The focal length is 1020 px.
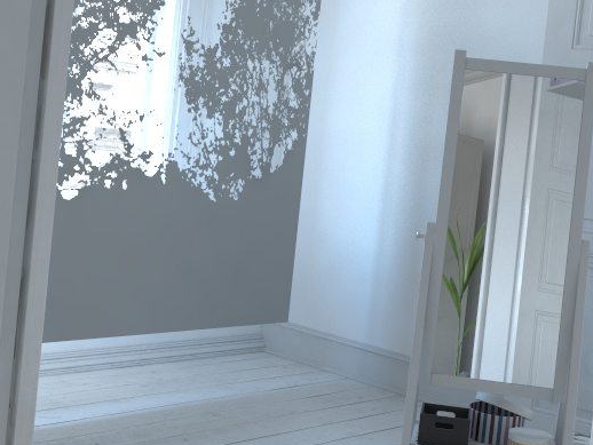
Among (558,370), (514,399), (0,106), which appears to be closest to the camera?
(0,106)

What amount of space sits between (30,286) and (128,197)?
2302mm

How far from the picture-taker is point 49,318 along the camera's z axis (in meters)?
3.92

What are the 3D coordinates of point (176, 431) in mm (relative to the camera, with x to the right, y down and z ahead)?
(-442, 778, 3851)

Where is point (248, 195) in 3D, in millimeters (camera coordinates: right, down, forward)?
(-209, -123, 4537)

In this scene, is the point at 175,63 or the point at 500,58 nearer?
the point at 500,58

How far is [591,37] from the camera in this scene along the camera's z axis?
3900 millimetres

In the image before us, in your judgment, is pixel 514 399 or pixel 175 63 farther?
pixel 175 63

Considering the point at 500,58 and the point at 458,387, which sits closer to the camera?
the point at 458,387

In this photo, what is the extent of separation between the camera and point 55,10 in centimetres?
177

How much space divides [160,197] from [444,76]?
142 cm

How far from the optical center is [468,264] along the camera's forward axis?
340 centimetres

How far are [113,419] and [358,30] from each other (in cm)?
223

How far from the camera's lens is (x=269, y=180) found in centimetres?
461

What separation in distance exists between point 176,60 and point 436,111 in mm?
1244

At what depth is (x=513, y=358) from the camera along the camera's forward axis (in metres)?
3.36

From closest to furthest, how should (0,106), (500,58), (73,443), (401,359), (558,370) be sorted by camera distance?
(0,106) → (558,370) → (73,443) → (500,58) → (401,359)

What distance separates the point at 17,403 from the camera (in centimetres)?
182

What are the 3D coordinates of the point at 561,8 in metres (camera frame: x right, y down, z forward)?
(1.06, -0.85, 3.96)

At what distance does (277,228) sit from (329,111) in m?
0.77

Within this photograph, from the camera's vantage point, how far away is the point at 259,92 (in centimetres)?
450

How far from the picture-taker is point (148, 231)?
4180mm

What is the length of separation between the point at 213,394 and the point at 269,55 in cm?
150
